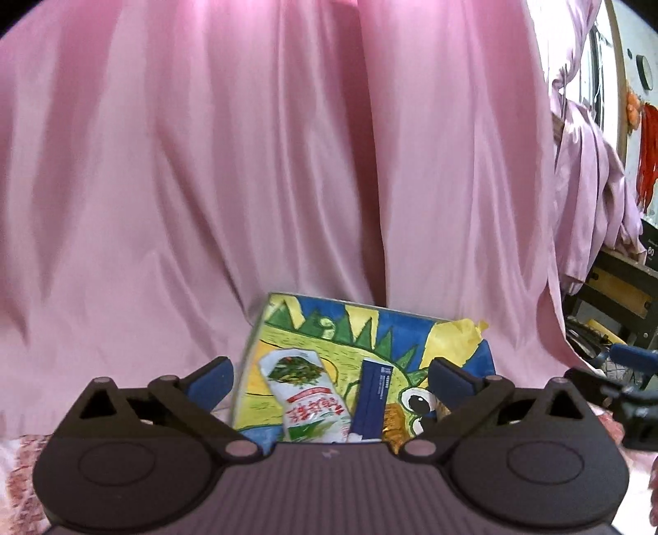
Q: Which sits in front relative to the camera, the spot at (x=316, y=228) or the white packet @ (x=306, y=401)?
A: white packet @ (x=306, y=401)
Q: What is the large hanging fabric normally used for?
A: Covering a window or screening off a space
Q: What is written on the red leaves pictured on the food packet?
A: The leaves pictured on the packet are green, not red, and no writing can be made out on them.
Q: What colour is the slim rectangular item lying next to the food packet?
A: It is dark blue.
